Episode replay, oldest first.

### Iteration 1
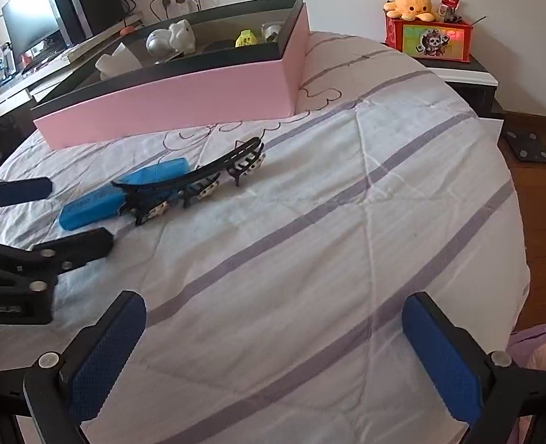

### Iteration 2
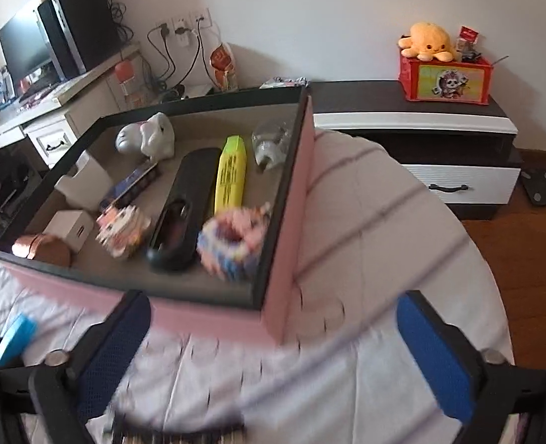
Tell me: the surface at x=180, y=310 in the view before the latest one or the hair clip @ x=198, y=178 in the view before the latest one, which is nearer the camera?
the surface at x=180, y=310 in the view before the latest one
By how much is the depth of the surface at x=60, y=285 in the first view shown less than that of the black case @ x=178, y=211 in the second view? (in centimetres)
10 centimeters
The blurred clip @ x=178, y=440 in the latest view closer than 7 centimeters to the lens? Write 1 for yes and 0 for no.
0
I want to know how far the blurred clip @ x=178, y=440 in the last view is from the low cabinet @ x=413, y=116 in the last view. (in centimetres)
around 101 centimeters
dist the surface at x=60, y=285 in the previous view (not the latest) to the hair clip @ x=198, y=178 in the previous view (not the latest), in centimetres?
around 11 centimeters
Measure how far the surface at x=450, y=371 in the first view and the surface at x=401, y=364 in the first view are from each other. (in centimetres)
around 3 centimeters
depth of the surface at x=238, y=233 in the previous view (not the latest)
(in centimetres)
around 15 centimeters
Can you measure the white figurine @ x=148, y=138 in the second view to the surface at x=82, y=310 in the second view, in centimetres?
around 19 centimeters
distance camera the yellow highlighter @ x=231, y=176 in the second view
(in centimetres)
around 27 centimeters
